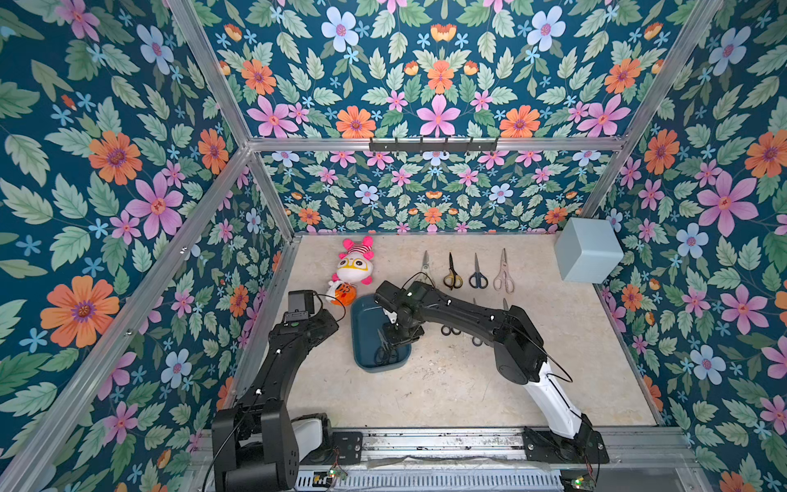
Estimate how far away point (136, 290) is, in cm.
59.4
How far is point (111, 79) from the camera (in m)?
0.560
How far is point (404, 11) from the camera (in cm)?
70.5
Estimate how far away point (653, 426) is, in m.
0.801
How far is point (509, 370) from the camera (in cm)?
56.0
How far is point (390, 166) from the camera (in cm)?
103.9
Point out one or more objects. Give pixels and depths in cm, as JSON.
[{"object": "yellow black scissors", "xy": [453, 280], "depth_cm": 107.4}, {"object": "pink handled scissors", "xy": [504, 280], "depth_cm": 108.6}, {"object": "small black scissors", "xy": [478, 279], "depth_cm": 108.1}, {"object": "pink white plush doll", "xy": [354, 266], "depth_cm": 103.1}, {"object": "black hook rail", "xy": [396, 146], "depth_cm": 94.2}, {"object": "grey cube box", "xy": [587, 250], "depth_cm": 96.9}]
